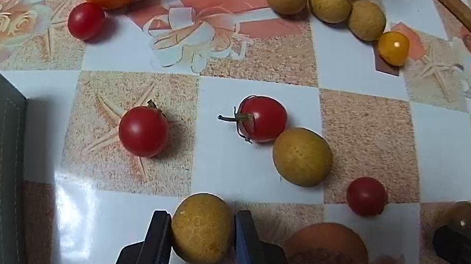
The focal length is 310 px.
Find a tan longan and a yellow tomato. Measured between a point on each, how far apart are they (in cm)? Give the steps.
Tan longan: at (202, 235), depth ~ 10.4 cm
Yellow tomato: at (393, 47), depth ~ 15.5 cm
Offset in the image plane ~ 14.6 cm
Depth offset = 15.5 - 10.4 = 5.1 cm
Total distance = sqrt(offset in the image plane**2 + depth offset**2) = sqrt(14.6**2 + 5.1**2) = 15.5 cm
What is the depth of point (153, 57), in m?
0.161
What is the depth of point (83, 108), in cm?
15.1
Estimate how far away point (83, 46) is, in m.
0.162
